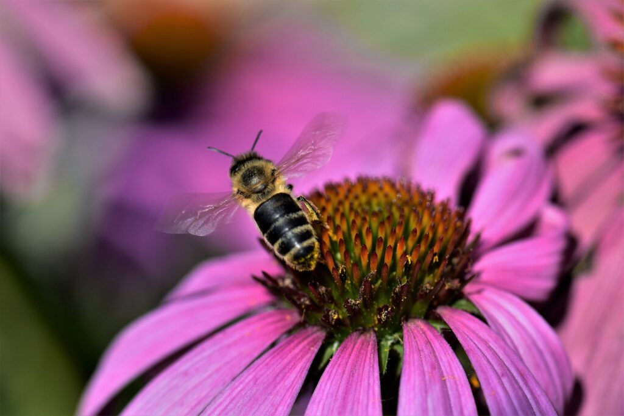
Q: If I'm looking through this camera, how far away is the pink petal seen at (210, 366)?
A: Around 10.9 centimetres.
Q: Q: distance between the pink petal seen at (210, 366) and the drooping petal seen at (528, 340)?
A: Around 3.0 centimetres.
Q: hey which is further back, pixel (531, 163) or the drooping petal seen at (528, 340)
A: Pixel (531, 163).
Q: Would you say the bee seen at (264, 196) lies more than 16 centimetres from where the camera is? (yes/no)
A: No.
Q: does pixel (623, 59) exceed 20 centimetres in distance from the camera
(yes/no)
A: No.
Q: What's the range from the camera to pixel (572, 96)?
A: Around 14.2 centimetres.
Q: How far is the bee seen at (264, 196) located from pixel (531, 163)?
A: Around 3.1 centimetres.
